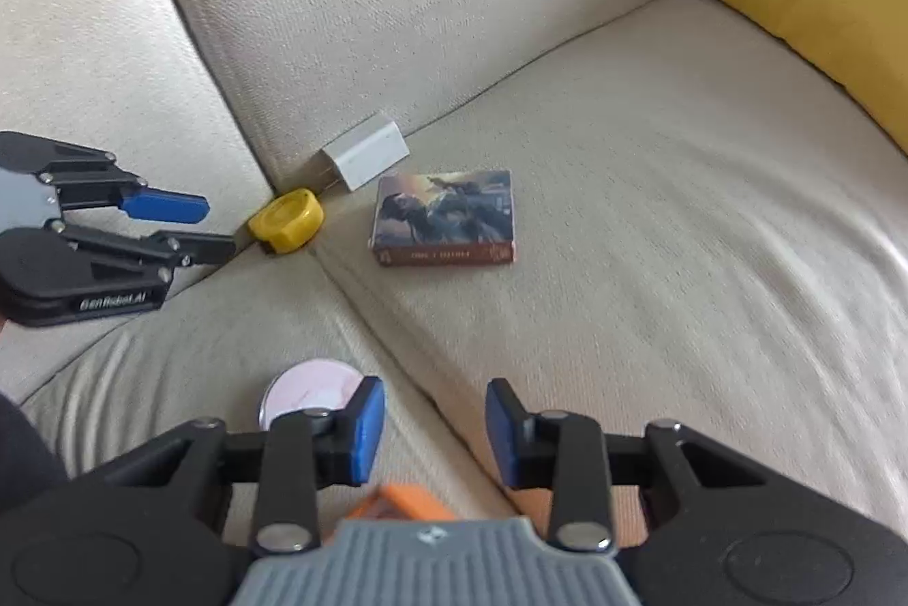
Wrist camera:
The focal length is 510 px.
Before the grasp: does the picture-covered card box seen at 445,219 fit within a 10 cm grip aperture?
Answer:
Yes.
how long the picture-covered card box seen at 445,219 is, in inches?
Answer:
3.3 in.
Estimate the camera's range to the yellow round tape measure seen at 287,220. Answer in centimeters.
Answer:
33.0 cm.
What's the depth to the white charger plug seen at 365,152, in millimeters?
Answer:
350 mm.
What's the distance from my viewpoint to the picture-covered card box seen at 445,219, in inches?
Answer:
11.6 in.
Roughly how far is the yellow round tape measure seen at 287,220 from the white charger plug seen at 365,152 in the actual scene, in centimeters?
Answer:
7.4 cm.
